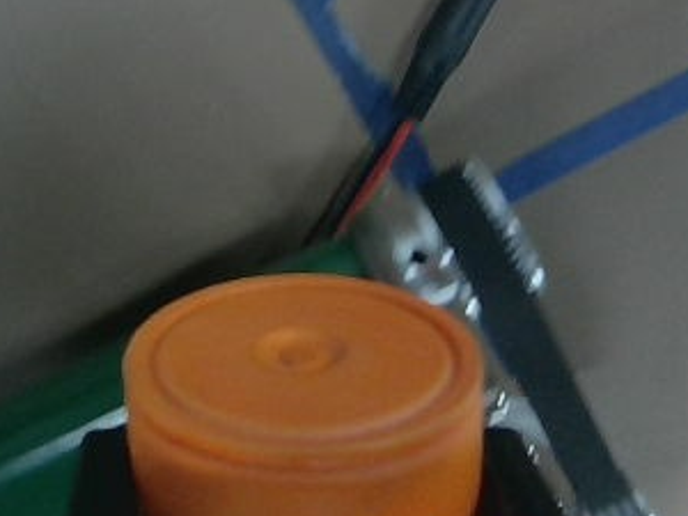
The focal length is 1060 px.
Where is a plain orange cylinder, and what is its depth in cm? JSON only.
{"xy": [308, 407], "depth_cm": 12.7}
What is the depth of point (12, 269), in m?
0.261
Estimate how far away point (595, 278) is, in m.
0.266
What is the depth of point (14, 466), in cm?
19.7
